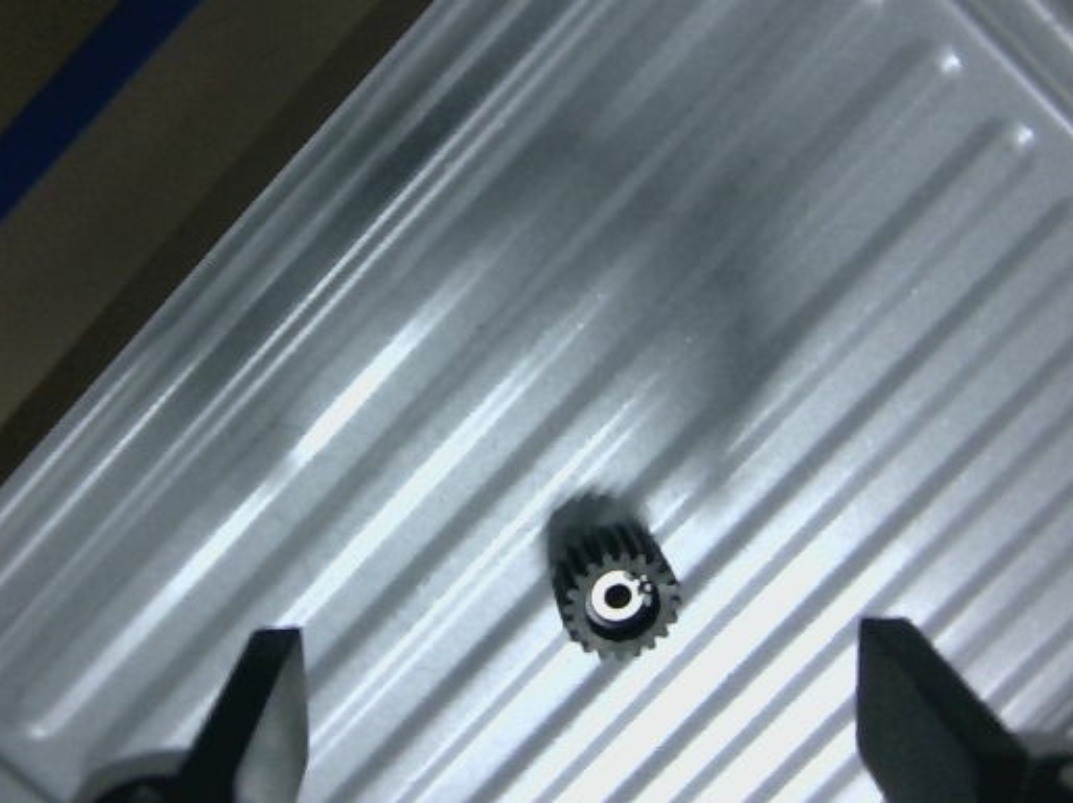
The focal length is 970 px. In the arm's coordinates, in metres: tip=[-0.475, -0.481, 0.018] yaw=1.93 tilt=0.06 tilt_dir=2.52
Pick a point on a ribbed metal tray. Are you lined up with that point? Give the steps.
Ribbed metal tray: at (743, 212)
Spot straight below the gripper: (568, 622)
Error right in the image ≈ 0.033 m
Error up in the image ≈ 0.071 m
Image right, in the arm's axes = (cos(yaw), sin(yaw)) = (cos(1.93), sin(1.93)) = (-0.352, 0.936)
Image up, in the arm's axes = (-sin(yaw), cos(yaw)) = (-0.936, -0.352)
Move = error right × image right + error up × image up = 0.033 × (-0.352, 0.936) + 0.071 × (-0.936, -0.352) = (-0.078, 0.006) m
New position = tip + move = (-0.475, -0.481) + (-0.078, 0.006) = (-0.553, -0.475) m
Distance to move = √((-0.078)² + 0.006²) = 0.078 m
Lined up (within 0.02 m)? 0.078 ≥ 0.02, so no
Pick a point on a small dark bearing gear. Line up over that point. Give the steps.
Small dark bearing gear: at (618, 594)
Spot straight below the gripper: (568, 622)
Error right in the image ≈ 0.009 m
Error up in the image ≈ 0.004 m
Image right, in the arm's axes = (cos(yaw), sin(yaw)) = (cos(1.93), sin(1.93)) = (-0.352, 0.936)
Image up, in the arm's axes = (-sin(yaw), cos(yaw)) = (-0.936, -0.352)
Move = error right × image right + error up × image up = 0.009 × (-0.352, 0.936) + 0.004 × (-0.936, -0.352) = (-0.007, 0.007) m
New position = tip + move = (-0.475, -0.481) + (-0.007, 0.007) = (-0.482, -0.474) m
Distance to move = √((-0.007)² + 0.007²) = 0.010 m
Already lined up (within 0.02 m)? 0.010 < 0.02, so yes
